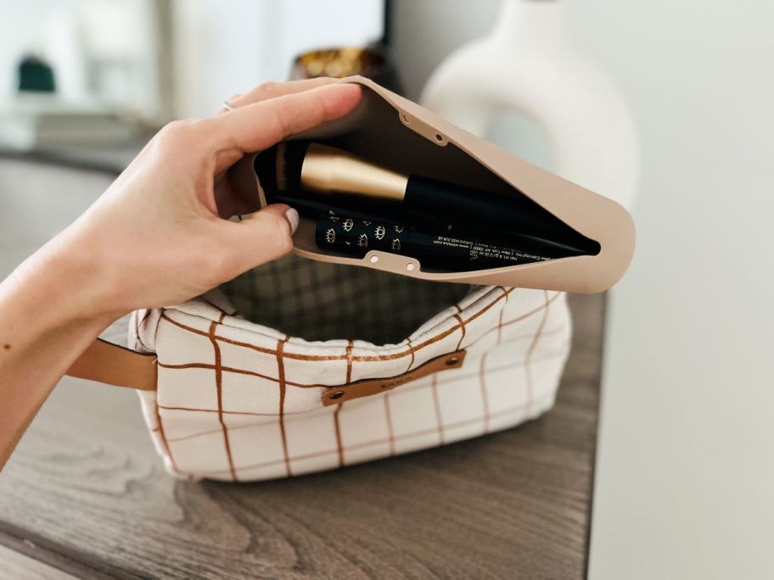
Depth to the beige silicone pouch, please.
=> Somewhere near 50.9 centimetres.
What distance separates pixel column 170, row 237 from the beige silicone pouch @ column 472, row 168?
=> Looks like 16.0 centimetres.
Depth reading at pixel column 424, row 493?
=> Somewhere near 53.9 centimetres.
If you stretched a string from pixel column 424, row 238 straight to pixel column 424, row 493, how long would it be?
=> Just about 14.6 centimetres.
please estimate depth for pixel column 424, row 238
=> It's 49.0 centimetres away.
